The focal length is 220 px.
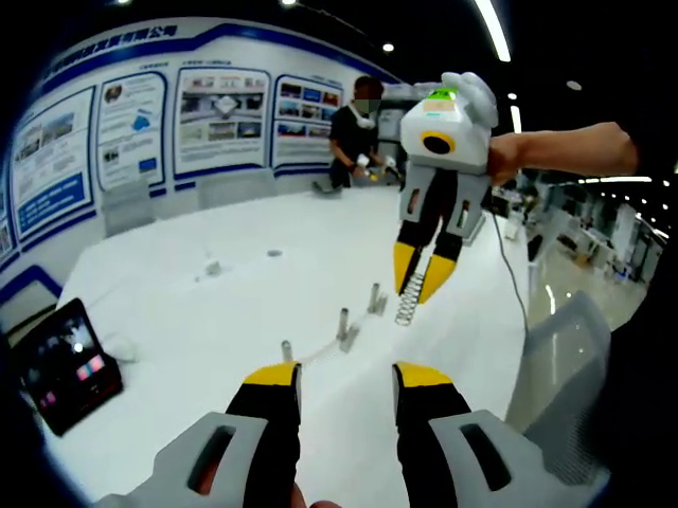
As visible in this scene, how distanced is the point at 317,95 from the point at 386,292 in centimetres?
256.6

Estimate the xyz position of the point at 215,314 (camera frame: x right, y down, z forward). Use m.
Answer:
(-0.222, 0.097, 0.341)

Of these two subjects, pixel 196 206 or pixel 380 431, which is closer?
pixel 380 431

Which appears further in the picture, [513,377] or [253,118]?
[253,118]

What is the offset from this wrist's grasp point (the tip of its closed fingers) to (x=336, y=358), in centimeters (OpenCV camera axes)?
(-1.2, 8.3, 18.5)

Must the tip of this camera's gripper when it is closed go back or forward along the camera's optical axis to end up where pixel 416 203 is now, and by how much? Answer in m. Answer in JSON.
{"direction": "forward", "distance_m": 0.079}

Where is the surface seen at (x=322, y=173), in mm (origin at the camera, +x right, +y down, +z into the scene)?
(-249, -1076, 2662)

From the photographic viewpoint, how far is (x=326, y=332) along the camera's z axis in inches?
13.53

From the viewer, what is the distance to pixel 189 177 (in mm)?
1568

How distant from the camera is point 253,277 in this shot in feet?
1.493

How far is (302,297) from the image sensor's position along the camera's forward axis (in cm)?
41.5

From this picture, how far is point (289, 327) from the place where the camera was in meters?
0.343

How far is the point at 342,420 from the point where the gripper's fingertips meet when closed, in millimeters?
163

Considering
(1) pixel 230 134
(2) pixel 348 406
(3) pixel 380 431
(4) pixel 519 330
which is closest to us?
(3) pixel 380 431

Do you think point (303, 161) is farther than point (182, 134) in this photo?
Yes

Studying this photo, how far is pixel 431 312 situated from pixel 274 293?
30.5 centimetres

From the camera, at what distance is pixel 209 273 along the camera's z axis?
1.380 ft

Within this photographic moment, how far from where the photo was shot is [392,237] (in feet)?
2.417

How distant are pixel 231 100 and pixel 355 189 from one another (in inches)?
58.52

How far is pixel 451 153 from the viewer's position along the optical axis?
0.480 feet

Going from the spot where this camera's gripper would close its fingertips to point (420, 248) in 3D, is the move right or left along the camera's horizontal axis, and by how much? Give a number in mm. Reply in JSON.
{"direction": "right", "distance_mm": 68}

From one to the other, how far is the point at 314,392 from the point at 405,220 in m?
0.228

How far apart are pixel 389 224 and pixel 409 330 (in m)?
0.554

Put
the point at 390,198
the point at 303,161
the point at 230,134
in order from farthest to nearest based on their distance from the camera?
1. the point at 303,161
2. the point at 230,134
3. the point at 390,198

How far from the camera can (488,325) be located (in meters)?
0.371

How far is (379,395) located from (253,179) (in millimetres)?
1087

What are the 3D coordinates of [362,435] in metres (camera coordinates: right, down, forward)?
(0.023, 0.200, 0.197)
